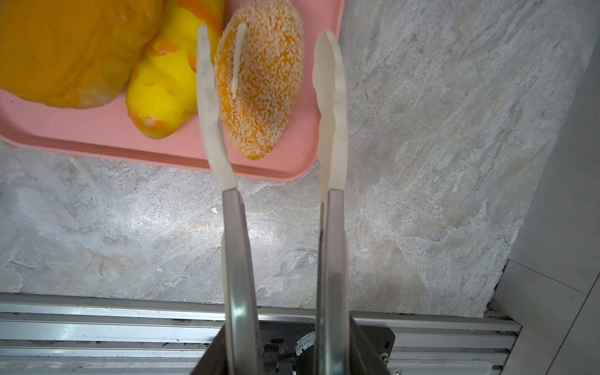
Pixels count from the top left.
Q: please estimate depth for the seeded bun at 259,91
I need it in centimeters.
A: around 14.5 cm
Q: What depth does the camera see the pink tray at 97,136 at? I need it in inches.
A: around 7.1 in
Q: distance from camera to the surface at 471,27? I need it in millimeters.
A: around 207 mm
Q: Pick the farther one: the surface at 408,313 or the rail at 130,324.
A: the surface at 408,313
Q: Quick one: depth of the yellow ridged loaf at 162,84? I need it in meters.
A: around 0.148 m
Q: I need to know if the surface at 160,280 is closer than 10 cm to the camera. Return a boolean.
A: false
